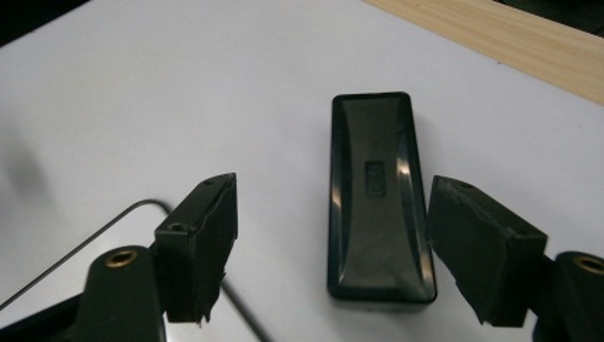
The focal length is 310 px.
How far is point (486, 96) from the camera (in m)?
0.213
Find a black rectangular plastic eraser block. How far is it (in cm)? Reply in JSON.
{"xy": [381, 270], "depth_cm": 14.6}
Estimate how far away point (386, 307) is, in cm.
15.8
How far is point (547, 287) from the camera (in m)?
0.065
